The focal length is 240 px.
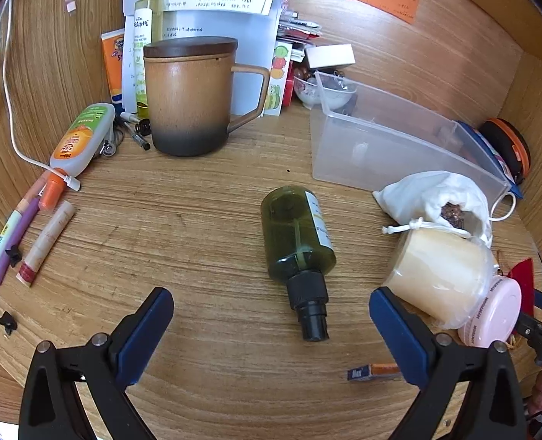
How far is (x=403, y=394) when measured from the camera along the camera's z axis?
0.102m

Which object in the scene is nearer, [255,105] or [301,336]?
[301,336]

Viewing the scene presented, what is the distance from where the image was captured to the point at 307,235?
0.127 meters

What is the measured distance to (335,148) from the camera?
0.637ft

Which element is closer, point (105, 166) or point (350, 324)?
point (350, 324)

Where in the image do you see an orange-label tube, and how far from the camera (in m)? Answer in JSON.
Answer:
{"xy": [80, 139], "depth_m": 0.176}

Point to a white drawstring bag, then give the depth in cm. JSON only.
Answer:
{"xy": [436, 200], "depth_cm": 12.7}

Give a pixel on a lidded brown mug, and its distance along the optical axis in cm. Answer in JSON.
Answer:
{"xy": [191, 97], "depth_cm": 17.3}

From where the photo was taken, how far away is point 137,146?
228mm

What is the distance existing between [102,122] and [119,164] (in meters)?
0.059

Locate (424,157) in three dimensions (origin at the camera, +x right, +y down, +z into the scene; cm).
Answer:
(14.4, -5.9, 18.1)

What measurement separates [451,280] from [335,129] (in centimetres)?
14.2

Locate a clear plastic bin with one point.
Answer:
[394, 143]

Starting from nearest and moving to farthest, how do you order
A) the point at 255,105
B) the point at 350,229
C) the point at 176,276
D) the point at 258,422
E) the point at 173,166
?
the point at 258,422, the point at 176,276, the point at 350,229, the point at 173,166, the point at 255,105

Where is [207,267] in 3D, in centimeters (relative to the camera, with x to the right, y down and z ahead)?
(-4.2, 3.1, 14.9)

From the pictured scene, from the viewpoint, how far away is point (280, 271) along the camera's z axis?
0.127 m

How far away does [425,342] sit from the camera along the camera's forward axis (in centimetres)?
6.0

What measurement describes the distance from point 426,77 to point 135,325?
1.795 feet

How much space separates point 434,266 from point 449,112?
0.476 metres

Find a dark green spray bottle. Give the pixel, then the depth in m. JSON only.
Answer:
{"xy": [297, 243], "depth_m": 0.125}

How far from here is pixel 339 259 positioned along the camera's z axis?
0.553ft

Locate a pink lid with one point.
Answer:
(492, 313)

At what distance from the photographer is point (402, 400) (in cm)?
9.9
